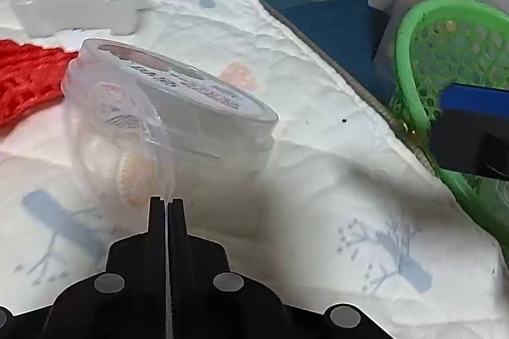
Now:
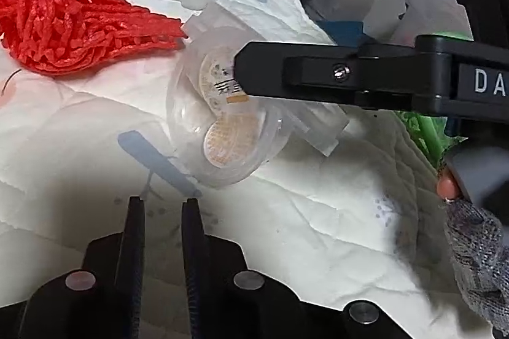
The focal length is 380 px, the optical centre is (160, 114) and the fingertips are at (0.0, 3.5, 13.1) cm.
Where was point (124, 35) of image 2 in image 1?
[21, 90]
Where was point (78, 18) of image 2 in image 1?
out of view
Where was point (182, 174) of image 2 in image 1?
[90, 230]
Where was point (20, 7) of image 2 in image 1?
out of view
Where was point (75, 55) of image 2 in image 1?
out of view
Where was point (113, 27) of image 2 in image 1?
[10, 83]
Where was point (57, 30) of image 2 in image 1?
out of view
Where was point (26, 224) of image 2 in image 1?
out of view
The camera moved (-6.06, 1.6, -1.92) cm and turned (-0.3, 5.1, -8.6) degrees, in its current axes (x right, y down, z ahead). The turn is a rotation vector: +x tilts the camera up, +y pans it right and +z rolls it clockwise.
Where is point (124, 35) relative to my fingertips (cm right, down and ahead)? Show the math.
Same point in image 1: (21, 90)
Lens distortion: small
Corrected for the turn = (21, 90) rotated by (0.3, -5.1, 8.6) degrees = (-13, 63)
Disparity in x = -13 - 124 = -137 px
Pixels from centre = -13 - 160 = -173 px
Depth = (focal length * move right - pixels from centre * move ahead) / disparity = (380 * (-6.06) - (-173) * (-1.92)) / (-137) = (-2302.8 - 332.16) / (-137) = -2634.96 / (-137) = 19.2 cm
Right of the camera = (x - centre x) * depth / focal length = (124 - 160) * 19.2 / 380 = -1.8 cm
Down from the camera = (y - centre y) * depth / focal length = (35 - 114) * 19.2 / 380 = -4.0 cm
Offset = (right, down, depth) - fingertips = (-1.8, -4.0, 19.2) - (0.0, 3.5, 13.1) = (-1.8, -7.5, 6.1) cm
Would closing now pinch that exact spot? no
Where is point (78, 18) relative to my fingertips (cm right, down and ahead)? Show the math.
Same point in image 1: out of view, so can't triangulate
Depth by eye ≈ 15.7 cm
Right of the camera ≈ -3.5 cm
Down from the camera ≈ -4.2 cm
Offset = (right, down, depth) - fingertips = (-3.5, -4.2, 15.7) - (0.0, 3.5, 13.1) = (-3.5, -7.7, 2.6) cm
Would closing now pinch that exact spot? no
